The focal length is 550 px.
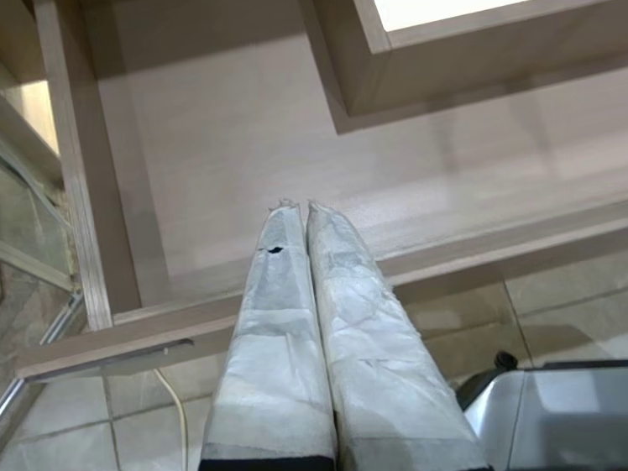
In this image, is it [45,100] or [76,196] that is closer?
[76,196]

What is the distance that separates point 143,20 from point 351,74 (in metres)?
0.237

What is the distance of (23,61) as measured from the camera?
0.568 m

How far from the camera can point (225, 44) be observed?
0.577 metres

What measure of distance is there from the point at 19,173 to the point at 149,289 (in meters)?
0.259

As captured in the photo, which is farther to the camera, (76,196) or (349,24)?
(349,24)

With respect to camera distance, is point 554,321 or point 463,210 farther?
point 554,321

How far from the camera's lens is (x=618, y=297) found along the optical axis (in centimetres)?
81.4

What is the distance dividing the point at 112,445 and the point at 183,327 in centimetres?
48.8

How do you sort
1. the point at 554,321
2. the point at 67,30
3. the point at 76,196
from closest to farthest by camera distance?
the point at 76,196 < the point at 67,30 < the point at 554,321

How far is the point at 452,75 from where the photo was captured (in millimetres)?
542

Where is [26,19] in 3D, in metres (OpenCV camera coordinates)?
(-0.285, -0.214, 0.513)

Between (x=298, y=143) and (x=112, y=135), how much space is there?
0.192 m

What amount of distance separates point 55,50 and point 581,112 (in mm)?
518

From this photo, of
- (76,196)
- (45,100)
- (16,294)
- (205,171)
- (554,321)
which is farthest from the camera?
(554,321)

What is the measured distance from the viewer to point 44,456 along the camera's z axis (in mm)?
674

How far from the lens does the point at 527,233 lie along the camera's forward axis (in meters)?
0.345

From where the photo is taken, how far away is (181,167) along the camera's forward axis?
53.9cm

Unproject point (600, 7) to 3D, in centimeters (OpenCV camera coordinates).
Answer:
(24.4, -19.6, 50.1)

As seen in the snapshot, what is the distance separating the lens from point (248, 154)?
0.549 meters

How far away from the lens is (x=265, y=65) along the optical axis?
1.888 feet

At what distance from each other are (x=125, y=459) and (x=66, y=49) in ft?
1.704

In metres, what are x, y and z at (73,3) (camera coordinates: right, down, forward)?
(-0.240, -0.231, 0.522)
